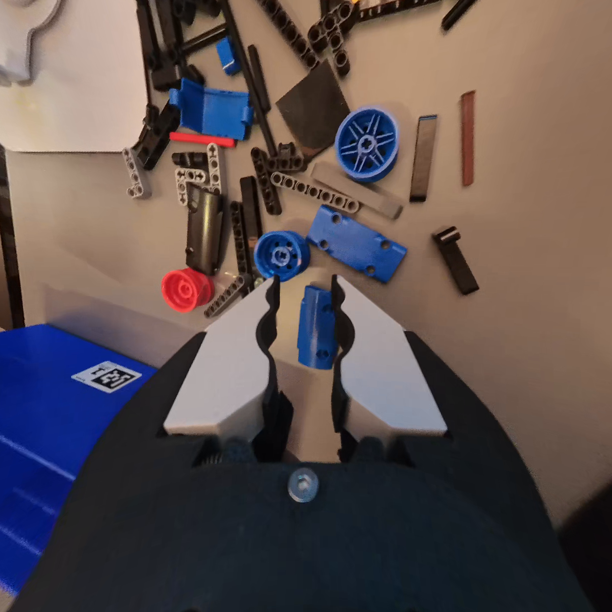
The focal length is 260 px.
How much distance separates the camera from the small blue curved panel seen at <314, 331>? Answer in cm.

From the viewpoint of this photo, the small blue curved panel seen at <314, 331> is 16.9 cm away.

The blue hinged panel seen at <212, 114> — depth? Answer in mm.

The z-distance from the camera to the blue hinged panel seen at <212, 114> is 157 mm.

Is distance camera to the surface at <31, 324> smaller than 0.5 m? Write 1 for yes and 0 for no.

1

